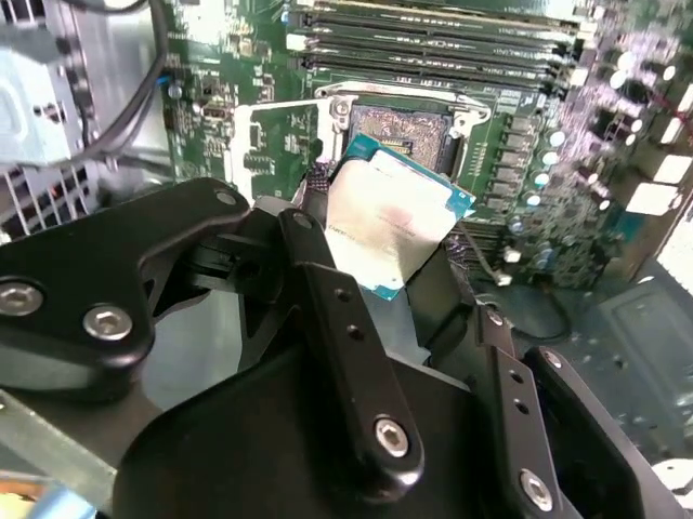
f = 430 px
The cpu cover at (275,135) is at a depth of 26.5 centimetres.
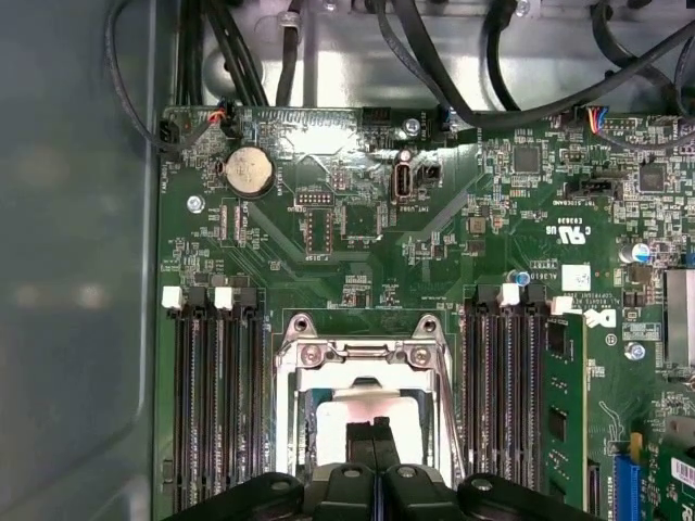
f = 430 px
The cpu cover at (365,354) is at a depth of 18.2 centimetres.
